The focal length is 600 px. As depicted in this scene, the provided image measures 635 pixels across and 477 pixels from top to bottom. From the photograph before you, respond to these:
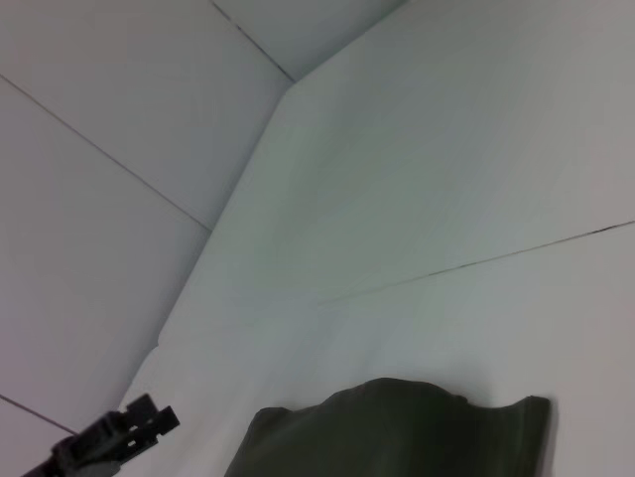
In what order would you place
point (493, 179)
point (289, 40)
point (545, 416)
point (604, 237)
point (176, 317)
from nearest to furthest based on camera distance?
point (545, 416) → point (604, 237) → point (493, 179) → point (176, 317) → point (289, 40)

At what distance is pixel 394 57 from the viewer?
0.892m

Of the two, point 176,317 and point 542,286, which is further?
point 176,317

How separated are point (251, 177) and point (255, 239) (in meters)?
0.229

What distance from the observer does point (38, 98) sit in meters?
0.925

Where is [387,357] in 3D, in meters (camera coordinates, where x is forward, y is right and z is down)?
(0.483, 0.052, 0.093)

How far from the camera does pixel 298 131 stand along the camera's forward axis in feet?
3.362

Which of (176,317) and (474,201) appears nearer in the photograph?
(474,201)

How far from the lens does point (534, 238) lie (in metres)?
0.441

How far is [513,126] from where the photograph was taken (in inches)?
21.55

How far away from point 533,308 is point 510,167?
0.157 metres

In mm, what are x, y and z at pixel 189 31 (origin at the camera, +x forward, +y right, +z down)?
(1129, -250, -392)

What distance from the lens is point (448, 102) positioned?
0.671m

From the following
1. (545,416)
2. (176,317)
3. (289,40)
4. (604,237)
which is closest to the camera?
(545,416)

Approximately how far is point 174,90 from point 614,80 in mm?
801

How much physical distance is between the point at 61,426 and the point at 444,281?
642 millimetres

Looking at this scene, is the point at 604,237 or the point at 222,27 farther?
the point at 222,27

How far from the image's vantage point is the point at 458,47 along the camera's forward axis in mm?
742

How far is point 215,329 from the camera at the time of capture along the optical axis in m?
0.787

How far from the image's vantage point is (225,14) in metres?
1.177

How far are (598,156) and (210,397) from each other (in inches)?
18.47

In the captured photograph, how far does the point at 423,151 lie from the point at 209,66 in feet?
2.112

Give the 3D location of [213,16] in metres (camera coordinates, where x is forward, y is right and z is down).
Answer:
(1.169, -0.211, -0.435)
